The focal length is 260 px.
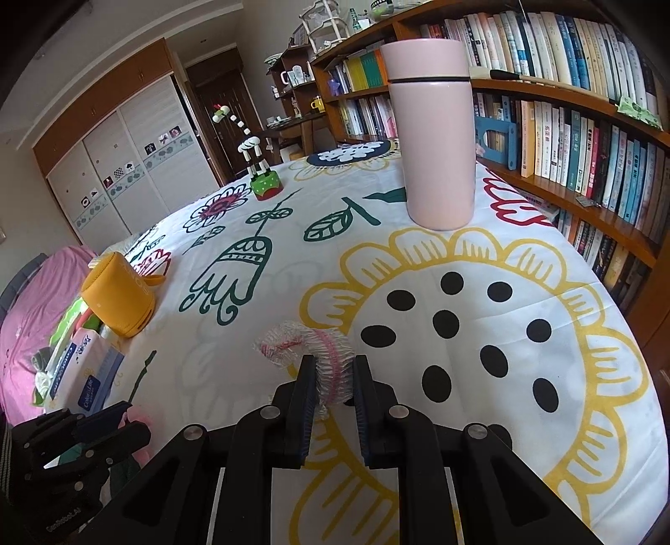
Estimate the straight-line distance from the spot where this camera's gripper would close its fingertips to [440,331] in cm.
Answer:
6.2

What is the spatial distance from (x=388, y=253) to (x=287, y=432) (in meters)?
0.158

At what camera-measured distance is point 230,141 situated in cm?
407.1

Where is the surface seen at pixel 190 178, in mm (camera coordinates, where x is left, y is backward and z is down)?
(1853, -2651, -1477)

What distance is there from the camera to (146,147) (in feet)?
7.025

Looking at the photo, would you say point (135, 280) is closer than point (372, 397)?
No

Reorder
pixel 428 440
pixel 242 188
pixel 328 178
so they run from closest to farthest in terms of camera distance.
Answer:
pixel 428 440 → pixel 328 178 → pixel 242 188

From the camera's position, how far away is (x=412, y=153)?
6.73 inches

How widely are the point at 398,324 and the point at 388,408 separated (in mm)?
76

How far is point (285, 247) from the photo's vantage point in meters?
0.244

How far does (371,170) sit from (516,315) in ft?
0.922

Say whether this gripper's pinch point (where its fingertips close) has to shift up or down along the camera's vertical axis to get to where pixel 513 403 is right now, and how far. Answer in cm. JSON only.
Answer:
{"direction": "down", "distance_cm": 1.8}

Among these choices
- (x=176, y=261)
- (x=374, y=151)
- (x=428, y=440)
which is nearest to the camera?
(x=428, y=440)

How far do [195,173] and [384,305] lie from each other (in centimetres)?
344.1

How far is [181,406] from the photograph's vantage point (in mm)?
149

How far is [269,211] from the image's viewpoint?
320 mm

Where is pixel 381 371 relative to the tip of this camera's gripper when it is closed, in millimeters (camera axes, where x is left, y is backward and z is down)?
(-23, -6, 5)

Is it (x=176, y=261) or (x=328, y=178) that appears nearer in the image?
(x=176, y=261)

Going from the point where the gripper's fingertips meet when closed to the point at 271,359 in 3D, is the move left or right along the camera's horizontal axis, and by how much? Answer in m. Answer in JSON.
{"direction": "left", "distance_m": 0.039}

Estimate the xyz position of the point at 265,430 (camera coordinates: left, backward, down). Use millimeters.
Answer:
(22, -69, 41)

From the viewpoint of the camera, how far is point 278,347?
0.465ft

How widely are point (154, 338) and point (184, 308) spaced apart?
0.046 metres

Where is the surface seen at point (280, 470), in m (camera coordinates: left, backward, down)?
(0.029, -0.109, 0.090)

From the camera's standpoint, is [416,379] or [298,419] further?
[416,379]

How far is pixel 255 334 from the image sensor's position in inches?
7.01

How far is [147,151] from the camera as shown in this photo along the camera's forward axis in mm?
2175
